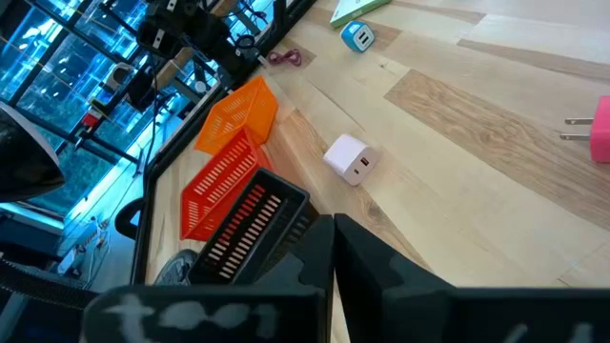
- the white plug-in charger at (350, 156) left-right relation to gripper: Right.
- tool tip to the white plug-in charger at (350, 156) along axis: 8 inches.
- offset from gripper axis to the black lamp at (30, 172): Left: 12 inches, down: 2 inches.
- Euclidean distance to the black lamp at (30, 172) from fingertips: 14 inches.
